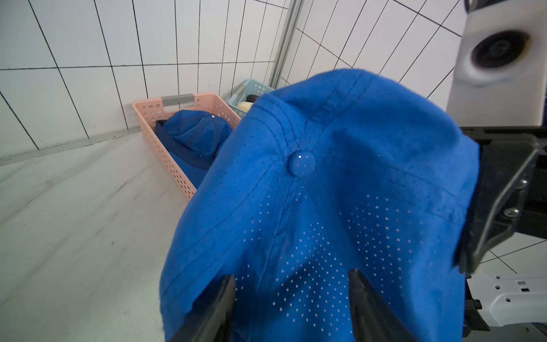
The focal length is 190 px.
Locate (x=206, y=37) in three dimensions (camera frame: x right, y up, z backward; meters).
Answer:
(-0.200, 0.328, -0.500)

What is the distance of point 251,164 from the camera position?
0.09 metres

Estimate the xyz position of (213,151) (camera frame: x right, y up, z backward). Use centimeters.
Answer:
(-17.0, 4.7, -47.0)

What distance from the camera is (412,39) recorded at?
47.6 centimetres

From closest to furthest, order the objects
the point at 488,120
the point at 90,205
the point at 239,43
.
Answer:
the point at 488,120, the point at 90,205, the point at 239,43

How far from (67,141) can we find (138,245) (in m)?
0.29

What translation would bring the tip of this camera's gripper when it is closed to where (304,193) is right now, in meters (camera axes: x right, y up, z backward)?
(0.012, 0.039, -0.015)

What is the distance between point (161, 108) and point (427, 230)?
0.54m

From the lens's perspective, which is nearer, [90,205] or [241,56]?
[90,205]

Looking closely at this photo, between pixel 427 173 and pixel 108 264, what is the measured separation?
0.42 meters

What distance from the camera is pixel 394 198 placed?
94mm

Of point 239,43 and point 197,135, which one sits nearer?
point 197,135

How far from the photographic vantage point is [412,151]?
0.307 ft

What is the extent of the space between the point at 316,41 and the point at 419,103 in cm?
65.8

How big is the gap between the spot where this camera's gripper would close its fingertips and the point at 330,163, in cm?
6.3

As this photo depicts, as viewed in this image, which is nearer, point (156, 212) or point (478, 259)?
point (478, 259)

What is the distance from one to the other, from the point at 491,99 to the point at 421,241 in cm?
8.6

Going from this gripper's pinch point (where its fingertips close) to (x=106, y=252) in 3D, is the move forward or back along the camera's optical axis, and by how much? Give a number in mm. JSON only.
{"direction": "forward", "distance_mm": 214}

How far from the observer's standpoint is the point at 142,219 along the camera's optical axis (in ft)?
1.17

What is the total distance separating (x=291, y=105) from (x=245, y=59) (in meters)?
0.64

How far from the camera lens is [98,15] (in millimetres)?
333

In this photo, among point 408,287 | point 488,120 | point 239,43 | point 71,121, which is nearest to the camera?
point 408,287

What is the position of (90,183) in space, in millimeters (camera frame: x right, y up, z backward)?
(-365, -21, -362)

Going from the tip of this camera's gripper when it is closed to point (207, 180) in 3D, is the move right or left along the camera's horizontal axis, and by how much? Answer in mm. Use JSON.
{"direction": "left", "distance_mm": 33}

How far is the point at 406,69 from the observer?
50.4 cm

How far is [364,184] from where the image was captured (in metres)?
0.10

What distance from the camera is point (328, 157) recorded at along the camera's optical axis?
10.9 centimetres
